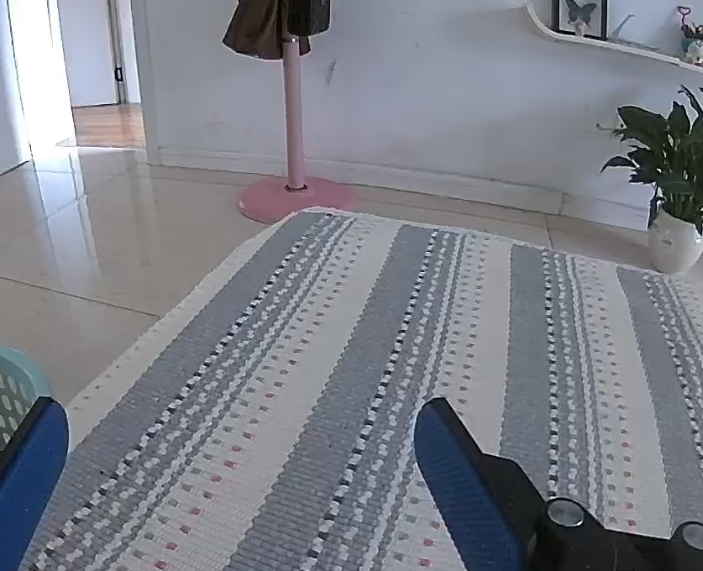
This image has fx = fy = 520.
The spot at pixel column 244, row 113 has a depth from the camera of 1803 millimetres.
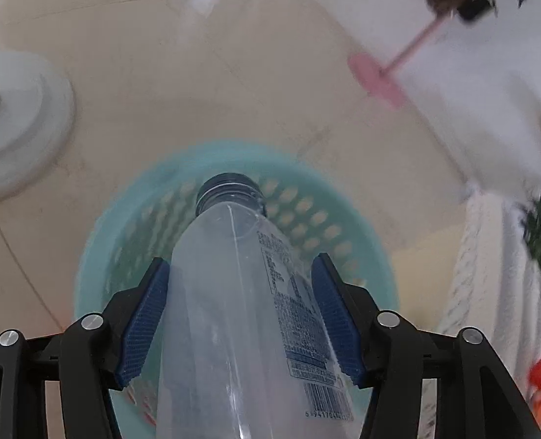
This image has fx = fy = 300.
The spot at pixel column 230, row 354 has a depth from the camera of 81 millimetres.
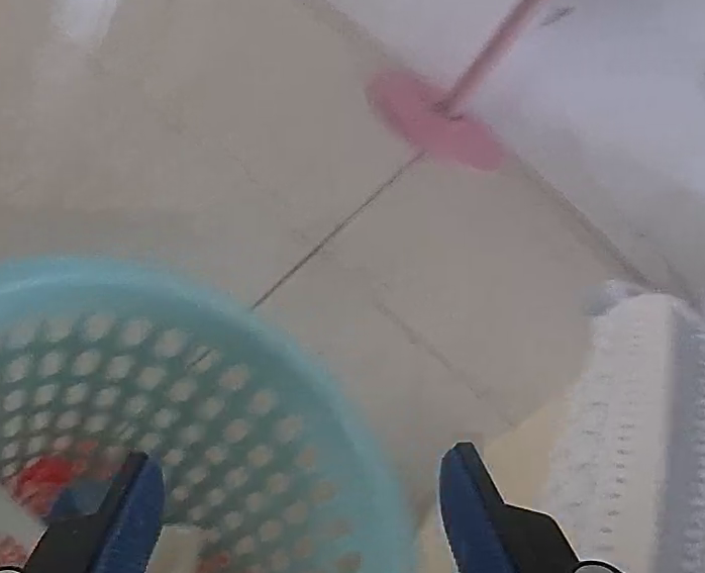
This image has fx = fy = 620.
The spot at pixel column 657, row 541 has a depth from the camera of 295 millimetres.
